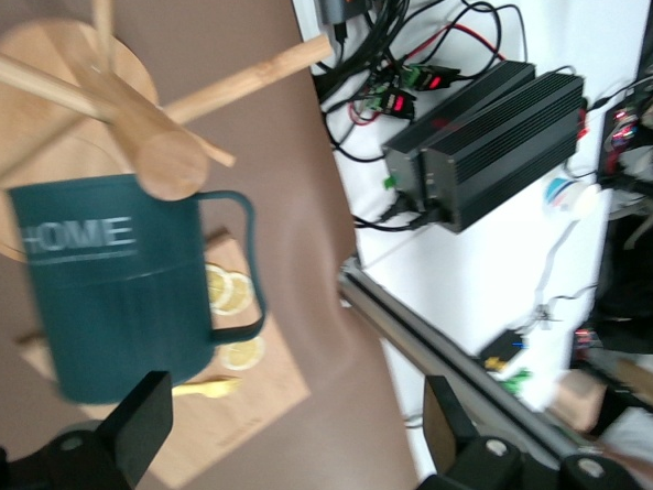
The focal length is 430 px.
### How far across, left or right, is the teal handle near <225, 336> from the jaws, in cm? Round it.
left 4 cm

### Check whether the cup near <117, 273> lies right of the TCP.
no

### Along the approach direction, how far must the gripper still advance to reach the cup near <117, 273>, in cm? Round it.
1 cm

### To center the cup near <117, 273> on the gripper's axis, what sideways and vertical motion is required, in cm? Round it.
left 7 cm and up 5 cm

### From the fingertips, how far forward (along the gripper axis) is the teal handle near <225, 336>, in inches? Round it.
2 in

